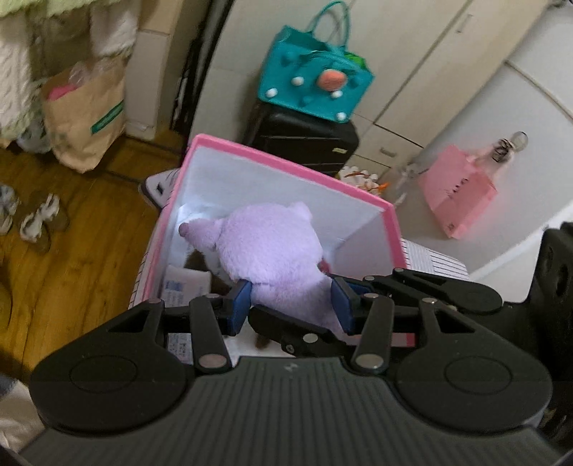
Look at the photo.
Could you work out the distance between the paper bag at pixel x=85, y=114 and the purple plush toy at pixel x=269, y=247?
823 mm
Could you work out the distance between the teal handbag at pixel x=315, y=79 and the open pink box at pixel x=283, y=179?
551 mm
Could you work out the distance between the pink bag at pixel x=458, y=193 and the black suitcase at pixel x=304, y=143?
616 mm
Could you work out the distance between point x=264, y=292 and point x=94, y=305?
835 mm
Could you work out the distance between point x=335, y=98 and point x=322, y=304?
703 mm
